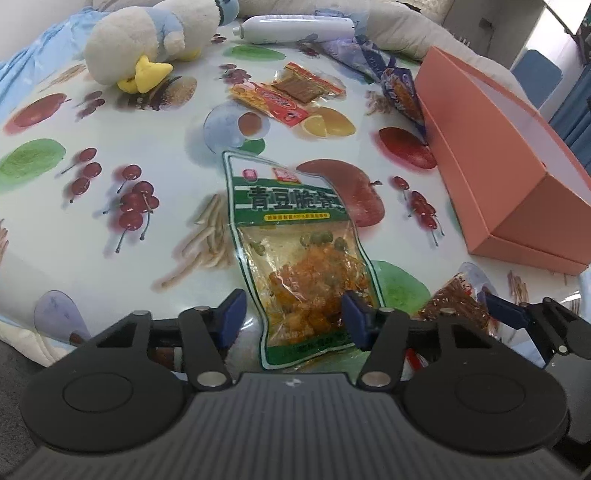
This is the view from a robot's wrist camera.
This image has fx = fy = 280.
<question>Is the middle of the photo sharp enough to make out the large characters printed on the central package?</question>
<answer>Yes, the large characters on the central package are clear enough to make out.</answer>
<question>So how far away from us is the open pink box located at [493, 176] in this picture? Reply in plain English.</question>
<answer>The open pink box located at [493, 176] is at a depth of 0.222m.</answer>
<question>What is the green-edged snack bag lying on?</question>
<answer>The fruit-patterned tablecloth</answer>
<question>Guess how far the plush duck located at [145, 42] is from the lens. Reply in plain English.</question>
<answer>Along the camera's viewing axis, the plush duck located at [145, 42] is 0.220m out.</answer>
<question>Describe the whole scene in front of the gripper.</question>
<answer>A table covered with a fruit-patterned cloth holds several snack packets, with a green-edged bag in the centre. An open salmon-pink box sits on the right, and a plush toy with a yellow beak or feet and a white tube lie towards the back. Black gripper parts fill the bottom of the view.</answer>
